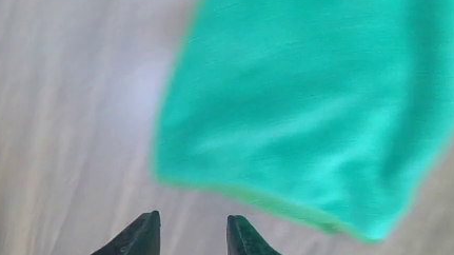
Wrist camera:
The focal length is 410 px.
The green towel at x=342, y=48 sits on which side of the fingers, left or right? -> right
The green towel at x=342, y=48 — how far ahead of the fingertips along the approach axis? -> 8.9 centimetres
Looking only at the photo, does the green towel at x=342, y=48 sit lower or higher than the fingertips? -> higher
